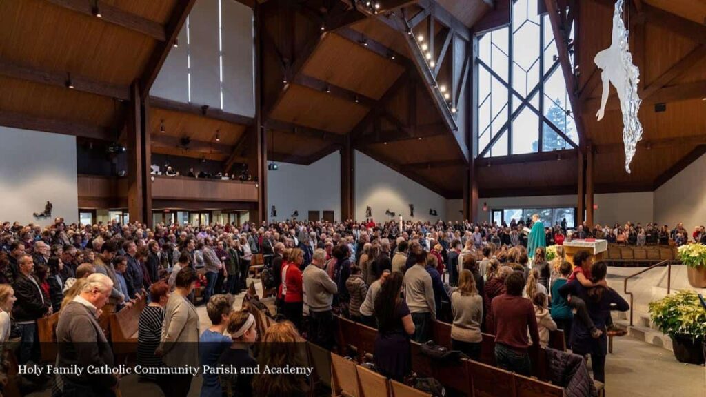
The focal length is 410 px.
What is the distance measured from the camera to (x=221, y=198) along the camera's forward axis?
51.6 ft

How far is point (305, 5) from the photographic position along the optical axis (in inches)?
591

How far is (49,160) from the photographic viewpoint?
486 inches

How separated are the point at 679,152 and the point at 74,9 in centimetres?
1978

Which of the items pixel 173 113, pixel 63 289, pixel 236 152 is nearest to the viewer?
pixel 63 289

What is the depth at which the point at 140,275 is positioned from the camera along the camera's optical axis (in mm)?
5504

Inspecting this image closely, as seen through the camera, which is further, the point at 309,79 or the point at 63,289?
the point at 309,79

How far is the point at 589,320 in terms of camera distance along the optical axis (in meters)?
3.30

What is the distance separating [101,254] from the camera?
491 cm

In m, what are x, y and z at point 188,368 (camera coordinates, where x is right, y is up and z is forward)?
(-1.14, -1.18, 2.88)

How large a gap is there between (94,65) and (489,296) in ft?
41.2

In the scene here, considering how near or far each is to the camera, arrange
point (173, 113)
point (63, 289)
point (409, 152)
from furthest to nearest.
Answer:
point (409, 152), point (173, 113), point (63, 289)

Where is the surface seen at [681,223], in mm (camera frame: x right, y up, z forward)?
(11238, -861, 14141)

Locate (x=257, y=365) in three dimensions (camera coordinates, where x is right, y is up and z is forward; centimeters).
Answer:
(-49, -86, 213)

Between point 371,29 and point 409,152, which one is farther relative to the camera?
point 409,152

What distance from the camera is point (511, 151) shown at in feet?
61.1

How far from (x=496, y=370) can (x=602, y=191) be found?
60.9ft

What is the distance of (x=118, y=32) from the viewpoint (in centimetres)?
1131

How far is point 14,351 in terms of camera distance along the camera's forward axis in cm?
370

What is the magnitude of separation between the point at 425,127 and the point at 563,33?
7.10m

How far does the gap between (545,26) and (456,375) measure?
58.9 feet

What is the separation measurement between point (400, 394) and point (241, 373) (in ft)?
2.93
